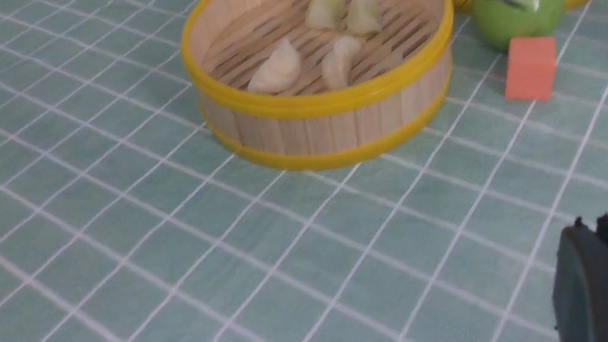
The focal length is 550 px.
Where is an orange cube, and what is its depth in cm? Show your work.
Position in the image: (533, 50)
Endpoints: (529, 99), (532, 37)
Size in pixels = √((532 − 529)² + (99 − 37)²) = 62 px
True size ≈ 5.0 cm
Distance from the camera = focal length × true size / size in pixels = 550 × 5.0 / 62 = 44.4 cm
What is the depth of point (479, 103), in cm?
45.8
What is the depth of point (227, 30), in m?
0.505
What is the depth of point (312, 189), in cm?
40.8
